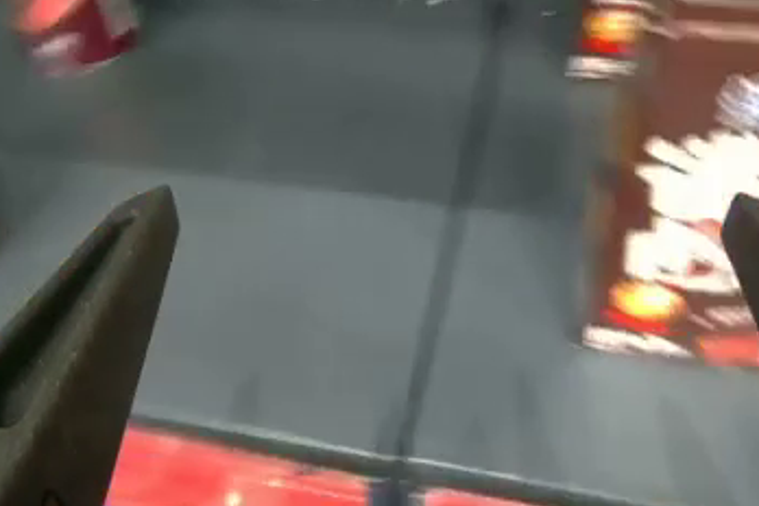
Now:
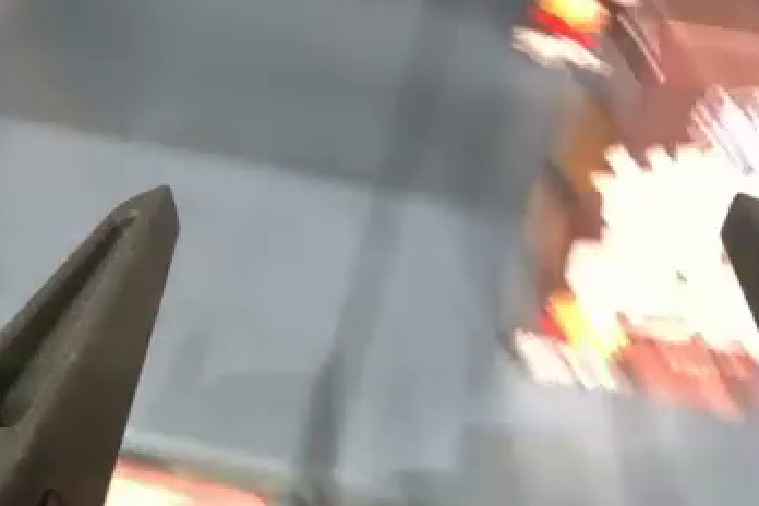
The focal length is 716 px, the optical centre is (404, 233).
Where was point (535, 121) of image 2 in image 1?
[590, 135]
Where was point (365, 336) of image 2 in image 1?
[443, 336]
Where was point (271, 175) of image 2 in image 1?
[351, 201]
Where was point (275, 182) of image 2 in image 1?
[355, 206]
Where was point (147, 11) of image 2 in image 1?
[234, 69]
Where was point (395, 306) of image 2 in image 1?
[469, 308]
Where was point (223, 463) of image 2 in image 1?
[322, 450]
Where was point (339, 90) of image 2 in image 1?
[407, 122]
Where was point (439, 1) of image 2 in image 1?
[494, 36]
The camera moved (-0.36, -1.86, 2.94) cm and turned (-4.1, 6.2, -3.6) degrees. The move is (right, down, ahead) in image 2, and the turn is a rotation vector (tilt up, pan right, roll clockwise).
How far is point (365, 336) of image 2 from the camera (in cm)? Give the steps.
Match in image 1: (443, 336)
Lens distortion: small
Without the rotation = (443, 336) rotated by (4.1, -6.2, 3.6) degrees = (361, 284)
Parallax in y = 284 − 336 = -52 px
Pixels from centre = 284 − 233 = 51 px
Depth = (focal length × move down − pixels from centre × move ahead) / parallax = (716 × (-1.86) − 51 × 2.94) / (-52) = (-1331.76 − 149.94) / (-52) = -1481.7 / (-52) = 28.5 cm
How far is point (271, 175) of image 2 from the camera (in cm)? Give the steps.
Match in image 1: (351, 201)
Lens distortion: small
Without the rotation = (351, 201) rotated by (4.1, -6.2, 3.6) degrees = (275, 143)
Parallax in y = 143 − 175 = -32 px
Pixels from centre = 143 − 233 = -90 px
Depth = (focal length × move down − pixels from centre × move ahead) / parallax = (716 × (-1.86) − (-90) × 2.94) / (-32) = (-1331.76 − (-264.6)) / (-32) = -1067.16 / (-32) = 33.3 cm
